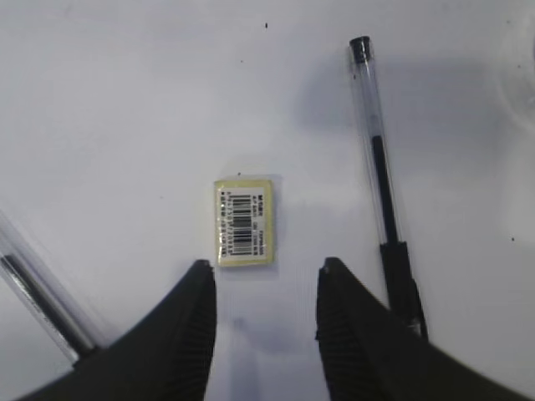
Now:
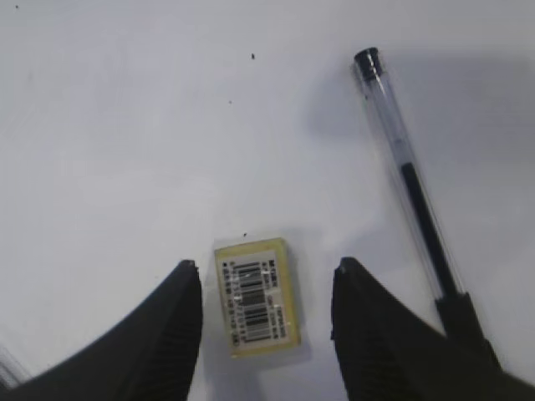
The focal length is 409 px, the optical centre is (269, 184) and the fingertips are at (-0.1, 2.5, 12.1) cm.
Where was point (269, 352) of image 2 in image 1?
[249, 264]
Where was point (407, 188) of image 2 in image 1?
[374, 157]
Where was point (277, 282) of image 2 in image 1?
[262, 213]
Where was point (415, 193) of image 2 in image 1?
[380, 160]
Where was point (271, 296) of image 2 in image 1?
[256, 222]
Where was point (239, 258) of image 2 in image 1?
[235, 190]
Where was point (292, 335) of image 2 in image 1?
[268, 254]
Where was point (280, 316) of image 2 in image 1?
[261, 238]
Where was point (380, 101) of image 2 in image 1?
[365, 83]
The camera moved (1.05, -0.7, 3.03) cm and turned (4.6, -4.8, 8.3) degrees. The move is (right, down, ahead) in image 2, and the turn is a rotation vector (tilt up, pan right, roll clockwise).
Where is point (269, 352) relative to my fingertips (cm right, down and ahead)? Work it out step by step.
Match in image 1: (249, 264)
Lens distortion: small
Without the rotation = (249, 264) rotated by (-4.6, 4.8, -8.3) degrees = (298, 298)
Disparity in y = 298 - 352 = -54 px
Pixels from centre = 298 - 184 = 114 px
Depth = (focal length × move down - pixels from centre × move ahead) / disparity = (409 × (-0.7) - 114 × 3.03) / (-54) = (-286.3 - 345.42) / (-54) = -631.72 / (-54) = 11.7 cm
Right of the camera = (x - centre x) × depth / focal length = (269 - 269) × 11.7 / 409 = 0.0 cm
Down from the camera = (y - centre y) × depth / focal length = (352 - 184) × 11.7 / 409 = 4.8 cm
Offset = (right, down, depth) - fingertips = (0.0, 4.8, 11.7) - (-0.1, 2.5, 12.1) = (0.1, 2.3, -0.4) cm
Between the fingers? no
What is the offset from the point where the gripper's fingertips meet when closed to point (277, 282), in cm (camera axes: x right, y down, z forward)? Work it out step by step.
Match in image 1: (262, 213)
Lens distortion: small
Without the rotation = (262, 213) rotated by (-4.6, 4.8, -8.3) degrees = (303, 245)
Disparity in y = 245 - 282 = -37 px
Pixels from centre = 245 - 184 = 61 px
Depth = (focal length × move down - pixels from centre × move ahead) / disparity = (409 × (-0.7) - 61 × 3.03) / (-37) = (-286.3 - 184.83) / (-37) = -471.13 / (-37) = 12.7 cm
Right of the camera = (x - centre x) × depth / focal length = (277 - 269) × 12.7 / 409 = 0.2 cm
Down from the camera = (y - centre y) × depth / focal length = (282 - 184) × 12.7 / 409 = 3.0 cm
Offset = (right, down, depth) - fingertips = (0.2, 3.0, 12.7) - (-0.1, 2.5, 12.1) = (0.3, 0.5, 0.6) cm
Between the fingers? yes
